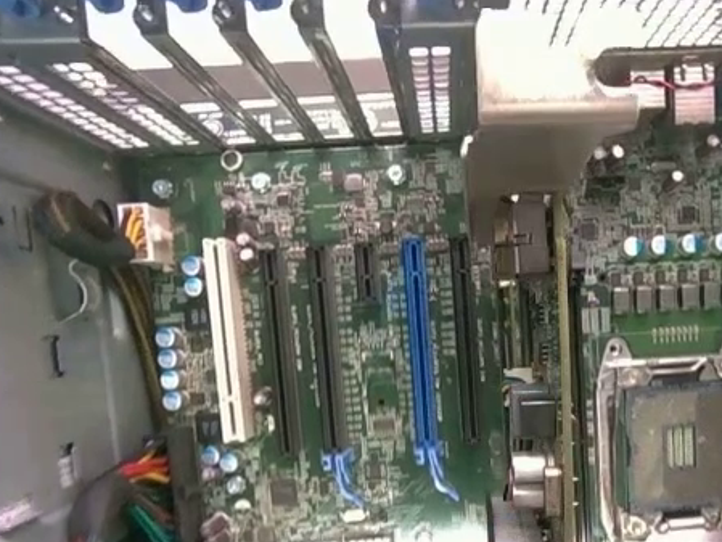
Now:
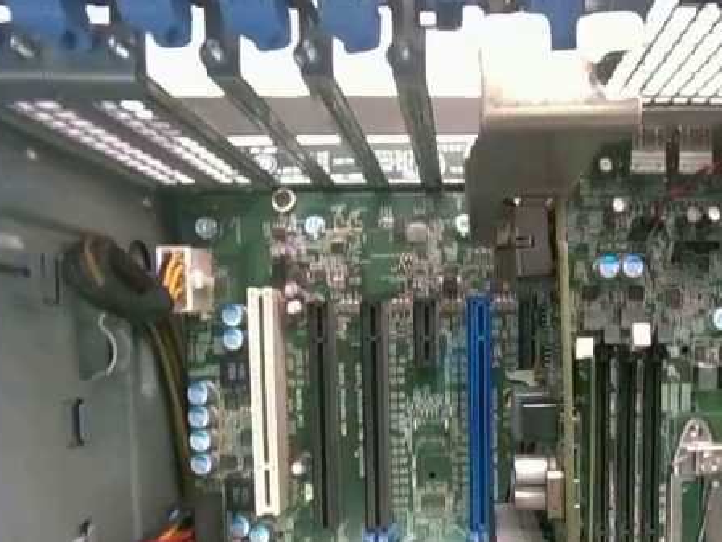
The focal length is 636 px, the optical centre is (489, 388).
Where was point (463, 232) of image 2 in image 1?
[396, 181]
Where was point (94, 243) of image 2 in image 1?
[58, 196]
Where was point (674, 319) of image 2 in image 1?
[591, 250]
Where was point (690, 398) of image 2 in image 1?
[609, 320]
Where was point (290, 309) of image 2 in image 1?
[243, 257]
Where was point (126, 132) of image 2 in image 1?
[79, 95]
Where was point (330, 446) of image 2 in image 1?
[287, 379]
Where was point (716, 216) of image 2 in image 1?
[620, 153]
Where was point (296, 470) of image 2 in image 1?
[258, 401]
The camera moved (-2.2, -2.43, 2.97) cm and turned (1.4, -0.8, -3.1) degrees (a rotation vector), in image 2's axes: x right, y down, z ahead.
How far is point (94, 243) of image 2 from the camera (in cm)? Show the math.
In image 1: (58, 196)
Lens distortion: small
With the camera's turn undone = (58, 196) rotated by (-1.4, 0.8, 3.1) degrees = (84, 192)
Shift in y = 192 - 243 = -51 px
Pixels from centre = 192 - 388 = -196 px
Depth = (focal length · move down - pixels from centre · move ahead) / shift = (636 · (-2.43) - (-196) · 2.97) / (-51) = (-1545.48 - (-582.12)) / (-51) = -963.36 / (-51) = 18.9 cm
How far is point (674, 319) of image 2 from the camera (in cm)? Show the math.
In image 1: (591, 250)
Lens distortion: small
With the camera's turn undone = (591, 250) rotated by (-1.4, 0.8, 3.1) degrees = (606, 272)
Shift in x = 606 - 674 = -68 px
Pixels from centre = 606 - 489 = 117 px
Depth = (focal length · move right - pixels from centre · move ahead) / shift = (636 · (-2.2) - 117 · 2.97) / (-68) = (-1399.2 - 347.49) / (-68) = -1746.69 / (-68) = 25.7 cm
